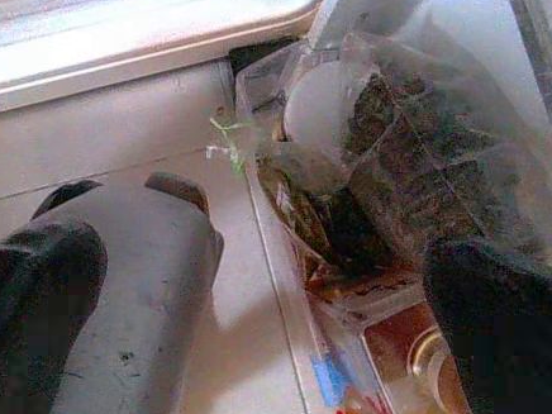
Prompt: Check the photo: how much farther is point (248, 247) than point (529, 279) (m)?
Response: 0.495 m

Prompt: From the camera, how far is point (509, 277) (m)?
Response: 0.080 m

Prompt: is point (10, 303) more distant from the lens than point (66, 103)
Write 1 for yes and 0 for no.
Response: 0

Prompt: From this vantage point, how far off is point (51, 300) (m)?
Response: 0.076 m

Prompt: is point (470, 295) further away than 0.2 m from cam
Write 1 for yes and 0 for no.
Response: 0

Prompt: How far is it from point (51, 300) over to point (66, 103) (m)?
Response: 0.489 m

